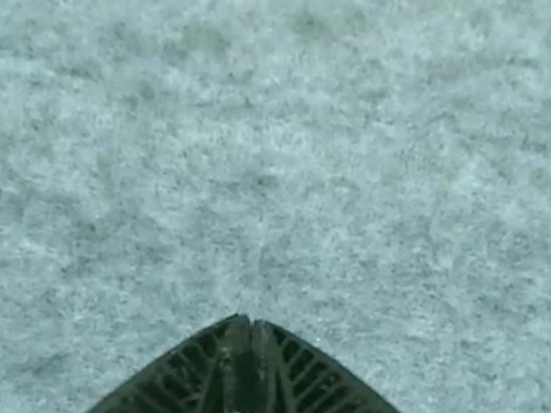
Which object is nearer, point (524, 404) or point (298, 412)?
point (298, 412)

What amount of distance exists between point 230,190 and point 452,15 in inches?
2.85

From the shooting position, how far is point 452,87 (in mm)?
155

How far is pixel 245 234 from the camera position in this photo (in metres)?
0.150

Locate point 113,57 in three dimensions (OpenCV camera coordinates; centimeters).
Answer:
(-4.0, -3.7, 15.4)

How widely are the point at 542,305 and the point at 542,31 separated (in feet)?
0.229

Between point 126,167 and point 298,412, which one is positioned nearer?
point 298,412

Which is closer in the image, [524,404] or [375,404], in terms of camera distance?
[375,404]

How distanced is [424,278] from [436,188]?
0.023m

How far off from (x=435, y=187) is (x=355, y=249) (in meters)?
0.026

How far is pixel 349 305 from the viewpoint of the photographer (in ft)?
0.486

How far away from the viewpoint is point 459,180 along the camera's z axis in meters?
0.152

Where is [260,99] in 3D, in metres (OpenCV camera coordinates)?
(-0.004, -0.027, 0.153)

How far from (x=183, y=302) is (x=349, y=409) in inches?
2.50

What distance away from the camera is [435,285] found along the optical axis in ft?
0.490

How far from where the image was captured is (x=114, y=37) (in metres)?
0.154

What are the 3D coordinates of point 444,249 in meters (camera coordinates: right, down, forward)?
(0.042, 0.011, 0.150)

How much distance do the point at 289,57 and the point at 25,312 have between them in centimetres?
8.9

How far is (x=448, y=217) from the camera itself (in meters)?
0.151

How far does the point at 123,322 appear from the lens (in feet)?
0.481

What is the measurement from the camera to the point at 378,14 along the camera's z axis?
15.7 centimetres
